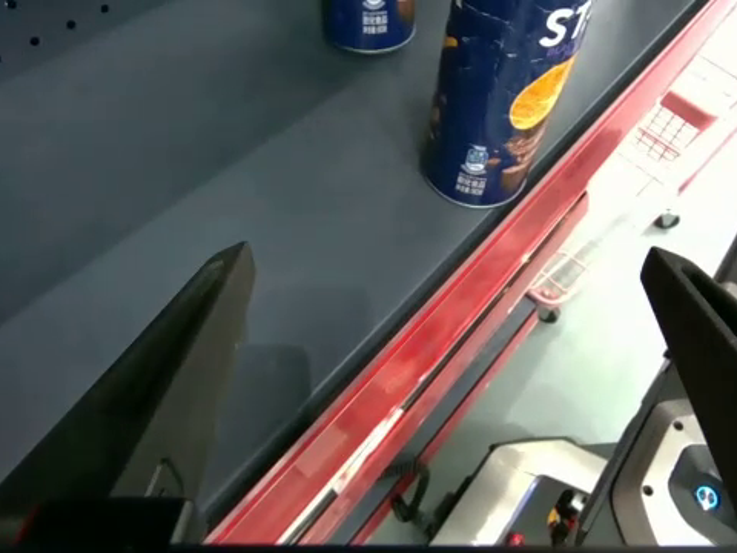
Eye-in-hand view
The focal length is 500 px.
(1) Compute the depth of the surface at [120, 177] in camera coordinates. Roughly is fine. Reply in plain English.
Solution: The surface at [120, 177] has a depth from the camera of 31 centimeters.
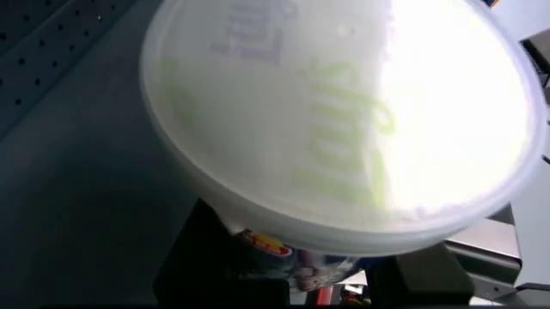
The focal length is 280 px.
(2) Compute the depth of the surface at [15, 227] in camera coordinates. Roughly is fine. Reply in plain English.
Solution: The surface at [15, 227] has a depth from the camera of 22 centimeters.
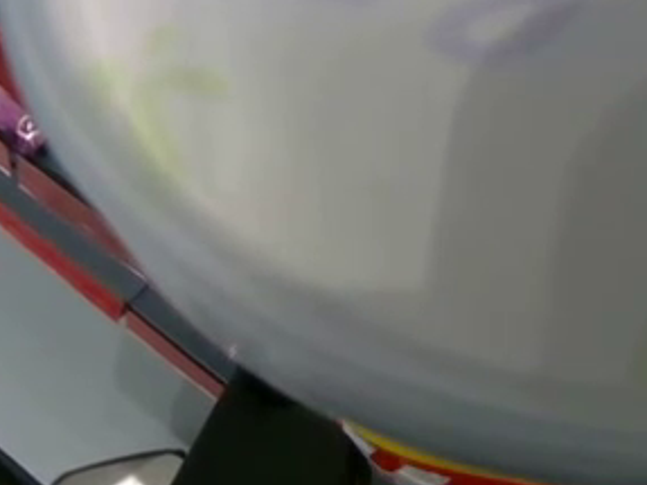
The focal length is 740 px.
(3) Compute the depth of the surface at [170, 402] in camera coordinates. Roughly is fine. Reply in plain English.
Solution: The surface at [170, 402] has a depth from the camera of 120 centimeters.
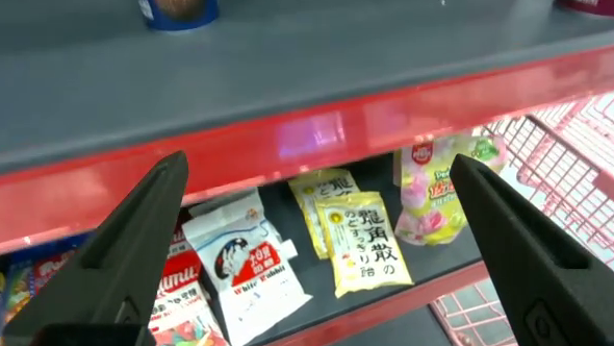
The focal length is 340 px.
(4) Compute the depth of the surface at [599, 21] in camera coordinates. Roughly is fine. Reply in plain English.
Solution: The surface at [599, 21] has a depth from the camera of 31 centimeters.
